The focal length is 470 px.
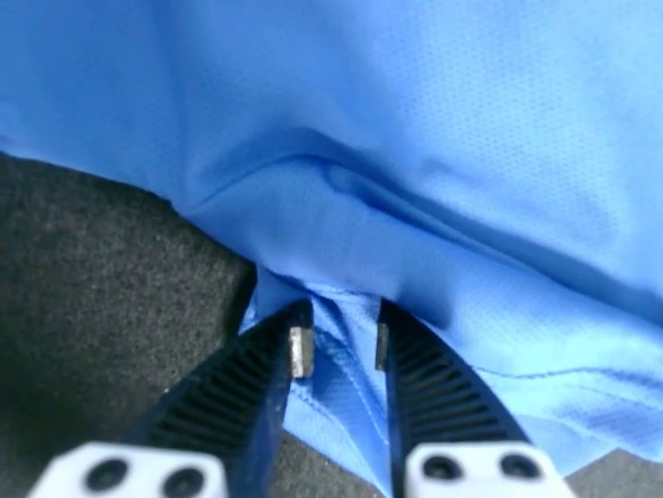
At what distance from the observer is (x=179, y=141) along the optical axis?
0.12m

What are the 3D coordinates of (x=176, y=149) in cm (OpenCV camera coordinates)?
(-3.7, -2.3, 11.5)

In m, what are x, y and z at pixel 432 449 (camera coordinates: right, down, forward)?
(0.017, 0.034, 0.078)

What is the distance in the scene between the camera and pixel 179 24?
0.342 ft

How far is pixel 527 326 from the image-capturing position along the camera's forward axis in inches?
4.70

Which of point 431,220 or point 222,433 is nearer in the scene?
point 222,433

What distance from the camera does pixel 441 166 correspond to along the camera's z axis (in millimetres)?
115

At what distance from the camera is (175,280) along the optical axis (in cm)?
13.6

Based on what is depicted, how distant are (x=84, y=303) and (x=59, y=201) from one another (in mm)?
31

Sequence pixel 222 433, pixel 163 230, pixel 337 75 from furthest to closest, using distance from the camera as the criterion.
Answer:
pixel 163 230 > pixel 337 75 > pixel 222 433

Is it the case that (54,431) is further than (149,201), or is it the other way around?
(54,431)

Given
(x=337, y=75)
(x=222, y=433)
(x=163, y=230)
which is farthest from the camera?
(x=163, y=230)

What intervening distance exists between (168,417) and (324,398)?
0.203 ft

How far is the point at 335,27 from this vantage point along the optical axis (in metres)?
0.10

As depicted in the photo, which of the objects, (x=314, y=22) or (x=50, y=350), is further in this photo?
(x=50, y=350)

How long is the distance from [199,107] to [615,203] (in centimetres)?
10.3

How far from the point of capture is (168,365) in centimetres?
14.7

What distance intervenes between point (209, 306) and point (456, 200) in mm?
76

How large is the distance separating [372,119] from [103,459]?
0.09 meters

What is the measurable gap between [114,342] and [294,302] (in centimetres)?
6.0

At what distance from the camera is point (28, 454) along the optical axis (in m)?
0.16

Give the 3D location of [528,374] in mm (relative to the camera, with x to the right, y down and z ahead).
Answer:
(55, 36, 129)

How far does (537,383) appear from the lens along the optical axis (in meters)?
0.13
